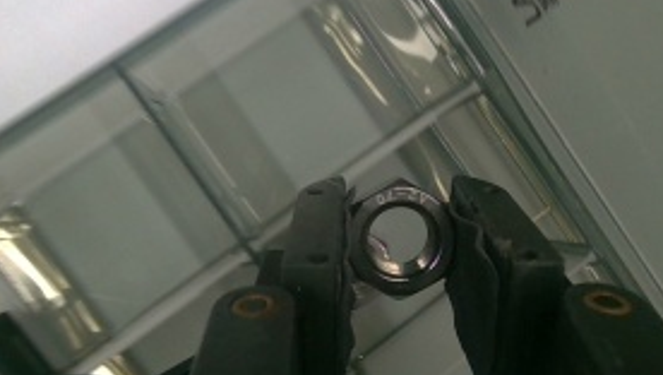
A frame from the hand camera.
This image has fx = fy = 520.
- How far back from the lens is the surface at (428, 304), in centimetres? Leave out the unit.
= 15.9
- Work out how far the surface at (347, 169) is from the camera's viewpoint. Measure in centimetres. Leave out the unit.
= 15.5
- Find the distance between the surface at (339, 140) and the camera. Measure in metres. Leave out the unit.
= 0.155
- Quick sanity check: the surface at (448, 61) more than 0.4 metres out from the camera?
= No
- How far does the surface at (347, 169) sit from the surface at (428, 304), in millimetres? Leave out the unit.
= 48
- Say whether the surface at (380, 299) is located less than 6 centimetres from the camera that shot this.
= No
